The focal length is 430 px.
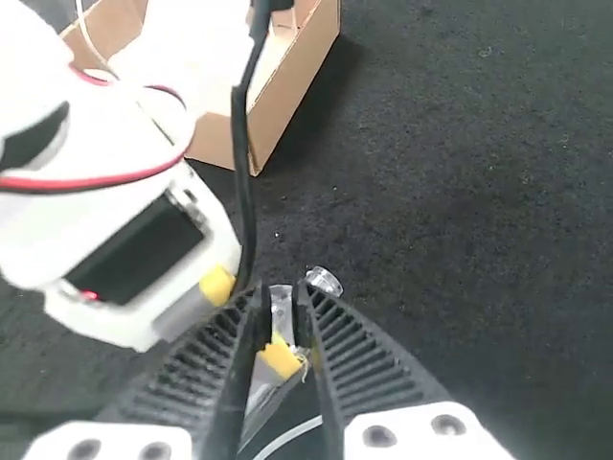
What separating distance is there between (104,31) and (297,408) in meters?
0.266

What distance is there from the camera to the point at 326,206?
0.241 metres

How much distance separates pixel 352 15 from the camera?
32.6 cm

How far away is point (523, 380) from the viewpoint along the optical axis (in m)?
0.186

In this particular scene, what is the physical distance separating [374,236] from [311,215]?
37mm

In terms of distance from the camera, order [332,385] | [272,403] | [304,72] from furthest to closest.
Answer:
1. [304,72]
2. [272,403]
3. [332,385]

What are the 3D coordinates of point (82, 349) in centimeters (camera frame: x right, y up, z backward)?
(-11.3, -5.8, -21.3)

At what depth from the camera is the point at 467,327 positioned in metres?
0.200

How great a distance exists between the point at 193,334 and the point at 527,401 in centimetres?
14.8

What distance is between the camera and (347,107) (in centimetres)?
27.8

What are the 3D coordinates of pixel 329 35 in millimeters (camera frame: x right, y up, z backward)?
(10, 131, -292)

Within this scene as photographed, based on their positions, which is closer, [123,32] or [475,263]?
[475,263]

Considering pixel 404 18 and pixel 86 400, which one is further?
pixel 404 18

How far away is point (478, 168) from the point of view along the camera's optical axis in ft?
0.801

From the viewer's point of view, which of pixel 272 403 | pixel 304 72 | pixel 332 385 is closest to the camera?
pixel 332 385

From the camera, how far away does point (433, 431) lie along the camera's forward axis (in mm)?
76

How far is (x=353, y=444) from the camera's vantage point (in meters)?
0.074

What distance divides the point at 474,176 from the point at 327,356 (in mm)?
176

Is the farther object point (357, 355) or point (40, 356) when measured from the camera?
point (40, 356)

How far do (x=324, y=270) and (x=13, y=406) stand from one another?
0.159 meters

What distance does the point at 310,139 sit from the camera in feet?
0.878

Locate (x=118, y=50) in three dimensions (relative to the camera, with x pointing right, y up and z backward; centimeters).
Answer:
(-13.6, 12.5, -30.1)

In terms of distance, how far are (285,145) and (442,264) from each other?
118mm
